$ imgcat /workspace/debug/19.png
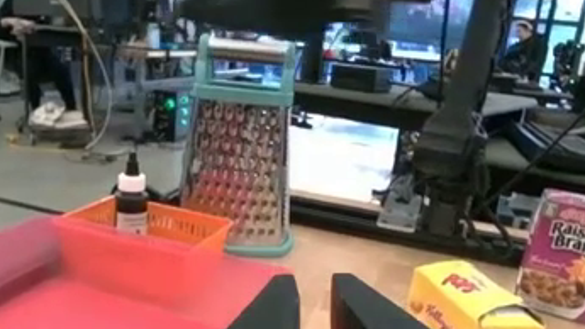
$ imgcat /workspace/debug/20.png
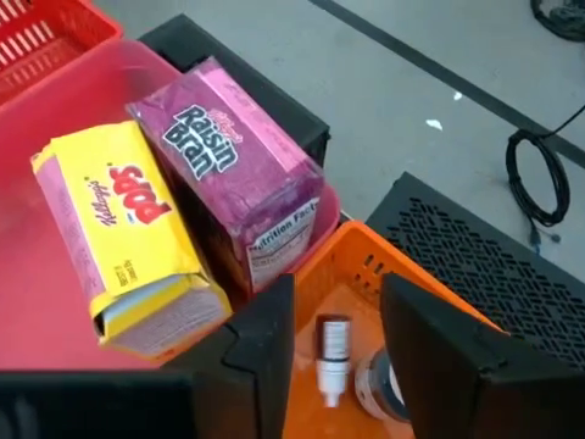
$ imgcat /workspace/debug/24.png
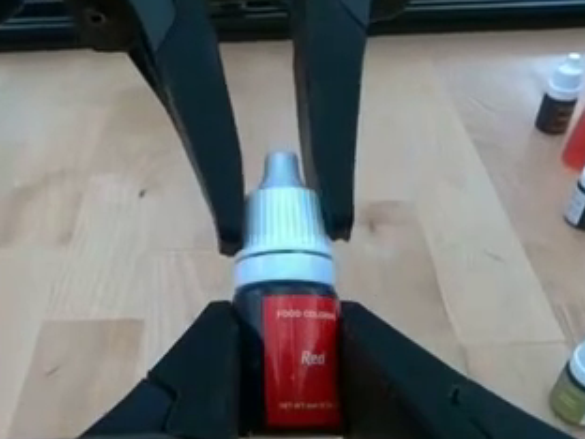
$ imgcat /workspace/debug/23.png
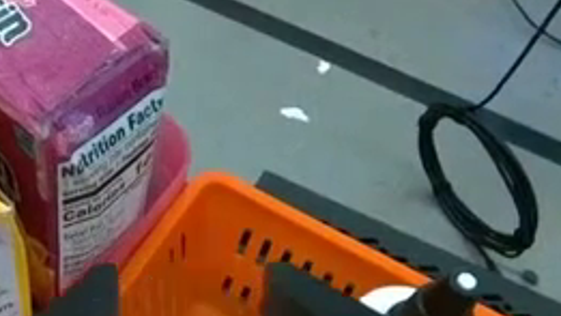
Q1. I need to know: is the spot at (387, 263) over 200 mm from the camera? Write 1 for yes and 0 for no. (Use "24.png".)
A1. 1

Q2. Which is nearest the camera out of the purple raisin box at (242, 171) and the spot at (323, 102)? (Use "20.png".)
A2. purple raisin box at (242, 171)

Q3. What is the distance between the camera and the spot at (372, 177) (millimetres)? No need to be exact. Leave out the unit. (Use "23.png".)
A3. 1459

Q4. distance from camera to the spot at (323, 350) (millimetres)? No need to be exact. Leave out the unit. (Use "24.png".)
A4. 93

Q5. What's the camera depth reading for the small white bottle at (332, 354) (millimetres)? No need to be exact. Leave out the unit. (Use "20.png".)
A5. 206

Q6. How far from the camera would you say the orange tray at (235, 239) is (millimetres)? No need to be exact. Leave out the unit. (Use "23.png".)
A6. 226

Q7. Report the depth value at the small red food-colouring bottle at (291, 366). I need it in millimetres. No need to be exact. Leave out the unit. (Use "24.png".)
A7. 91

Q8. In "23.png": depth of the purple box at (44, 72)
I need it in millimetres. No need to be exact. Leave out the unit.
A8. 139

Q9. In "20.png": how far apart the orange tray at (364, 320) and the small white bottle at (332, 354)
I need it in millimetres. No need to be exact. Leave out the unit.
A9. 41

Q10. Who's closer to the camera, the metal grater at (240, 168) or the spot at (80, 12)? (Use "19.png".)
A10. metal grater at (240, 168)

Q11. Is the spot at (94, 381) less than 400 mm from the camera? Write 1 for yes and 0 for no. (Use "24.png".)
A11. 1

